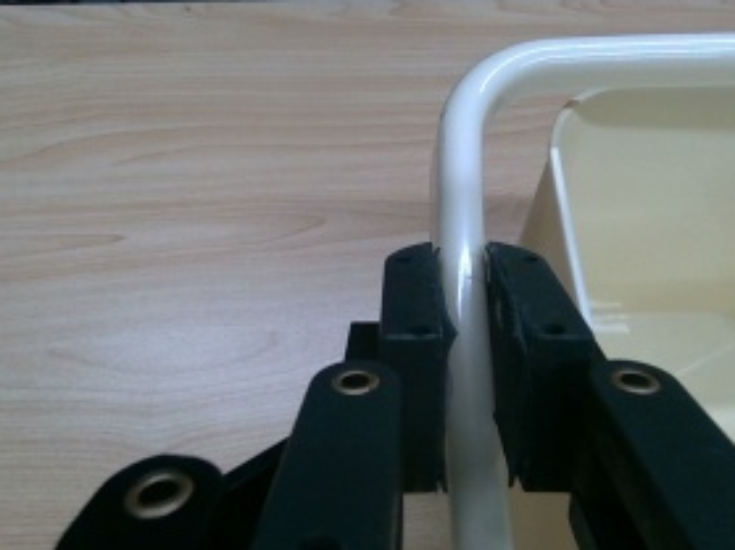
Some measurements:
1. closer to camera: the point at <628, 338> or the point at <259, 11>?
Looking at the point at <628, 338> and the point at <259, 11>, what sits nearer the lens is the point at <628, 338>.
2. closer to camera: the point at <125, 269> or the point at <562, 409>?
Looking at the point at <125, 269> and the point at <562, 409>, what sits nearer the lens is the point at <562, 409>.
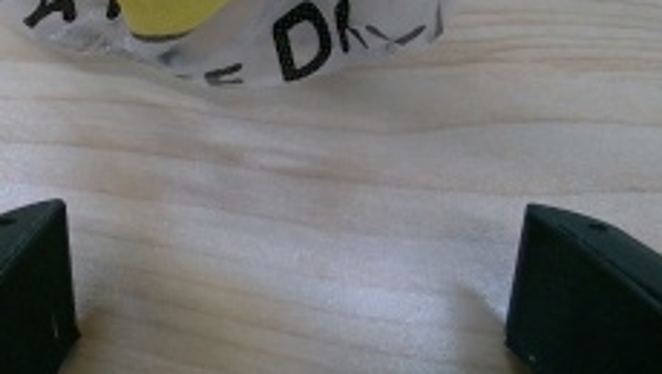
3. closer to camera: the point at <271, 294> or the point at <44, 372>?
Looking at the point at <271, 294> and the point at <44, 372>, what sits nearer the lens is the point at <44, 372>.
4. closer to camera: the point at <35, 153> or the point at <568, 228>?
Looking at the point at <35, 153> and the point at <568, 228>, what sits nearer the lens is the point at <568, 228>.
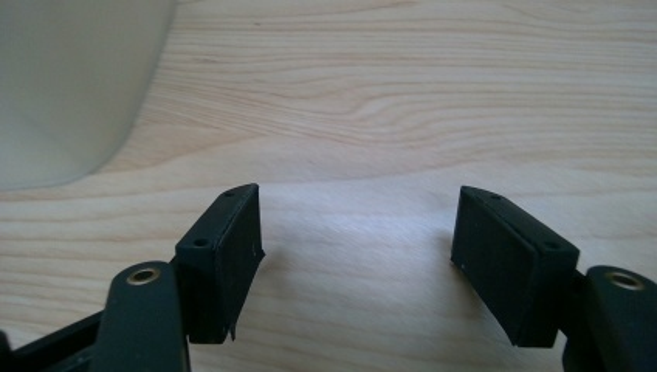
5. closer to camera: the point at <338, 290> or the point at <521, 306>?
Looking at the point at <338, 290> and the point at <521, 306>, what sits nearer the lens is the point at <521, 306>.
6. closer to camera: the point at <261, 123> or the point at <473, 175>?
Looking at the point at <261, 123> and the point at <473, 175>, what sits nearer the lens is the point at <473, 175>.
